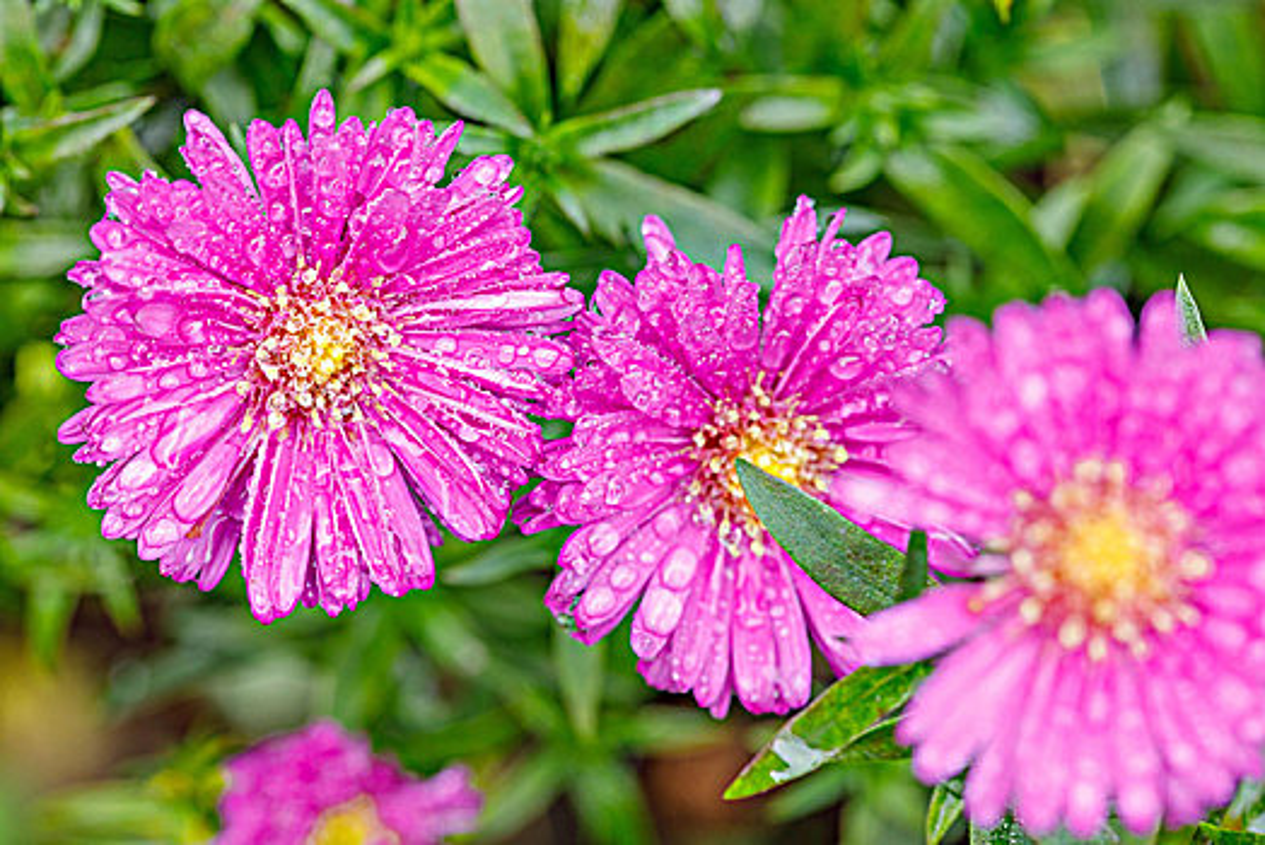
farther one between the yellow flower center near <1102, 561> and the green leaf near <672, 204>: the green leaf
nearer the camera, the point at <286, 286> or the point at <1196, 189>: the point at <286, 286>
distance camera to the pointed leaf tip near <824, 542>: 128 millimeters
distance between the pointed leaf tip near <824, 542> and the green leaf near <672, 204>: 38 millimeters
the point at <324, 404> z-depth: 138 millimeters
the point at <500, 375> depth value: 131 millimeters
